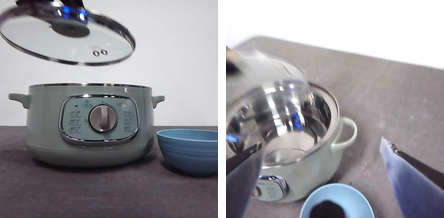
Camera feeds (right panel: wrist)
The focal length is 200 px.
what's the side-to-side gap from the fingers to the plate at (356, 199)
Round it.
Right 6 centimeters
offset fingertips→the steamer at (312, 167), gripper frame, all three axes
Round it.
Left 2 centimeters / down 15 centimeters / forward 17 centimeters
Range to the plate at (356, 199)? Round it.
36 centimeters
